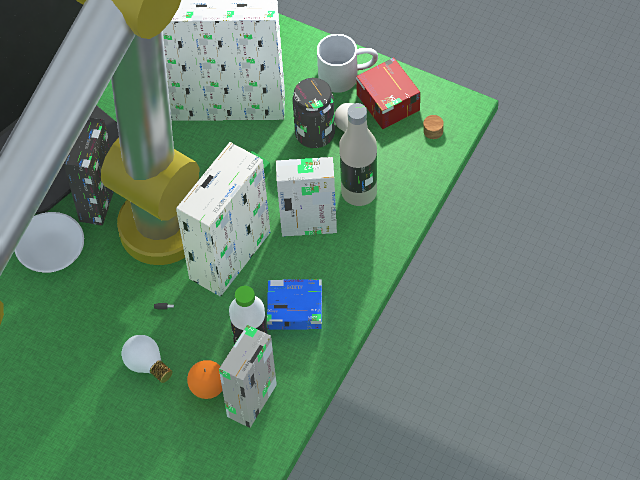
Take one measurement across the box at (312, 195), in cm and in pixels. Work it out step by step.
Real size ≈ 8.9 cm
Endpoints: (278, 198), (334, 194)
Apparent size = √((334 − 278)² + (198 − 194)²) = 56 px
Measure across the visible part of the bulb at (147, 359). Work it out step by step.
Real size ≈ 5.3 cm
Endpoints: (130, 369), (159, 353)
Apparent size = √((159 − 130)² + (369 − 353)²) = 33 px
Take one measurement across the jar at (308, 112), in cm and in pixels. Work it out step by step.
Real size ≈ 6.6 cm
Endpoints: (293, 113), (333, 112)
Apparent size = √((333 − 293)² + (113 − 112)²) = 40 px
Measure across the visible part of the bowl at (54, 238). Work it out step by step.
Real size ≈ 10.6 cm
Endpoints: (37, 270), (67, 215)
Apparent size = √((67 − 37)² + (270 − 215)²) = 63 px
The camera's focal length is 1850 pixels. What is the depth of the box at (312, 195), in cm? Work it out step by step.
Distance = focal length × real size / apparent size = 1850 × 8.9 / 56 = 294.0 cm
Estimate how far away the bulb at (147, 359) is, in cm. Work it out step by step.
Distance = focal length × real size / apparent size = 1850 × 5.3 / 33 = 297.1 cm
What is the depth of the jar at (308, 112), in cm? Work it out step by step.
Distance = focal length × real size / apparent size = 1850 × 6.6 / 40 = 305.2 cm
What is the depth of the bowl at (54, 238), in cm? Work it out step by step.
Distance = focal length × real size / apparent size = 1850 × 10.6 / 63 = 311.3 cm
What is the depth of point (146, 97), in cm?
269.8
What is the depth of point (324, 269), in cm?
301.4
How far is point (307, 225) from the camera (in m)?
3.023
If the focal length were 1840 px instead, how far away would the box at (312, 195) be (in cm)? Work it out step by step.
Distance = focal length × real size / apparent size = 1840 × 8.9 / 56 = 292.4 cm
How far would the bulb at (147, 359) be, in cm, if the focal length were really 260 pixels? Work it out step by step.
Distance = focal length × real size / apparent size = 260 × 5.3 / 33 = 41.8 cm
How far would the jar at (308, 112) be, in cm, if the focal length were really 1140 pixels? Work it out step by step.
Distance = focal length × real size / apparent size = 1140 × 6.6 / 40 = 188.1 cm
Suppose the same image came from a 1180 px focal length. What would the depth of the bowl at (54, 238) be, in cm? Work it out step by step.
Distance = focal length × real size / apparent size = 1180 × 10.6 / 63 = 198.5 cm
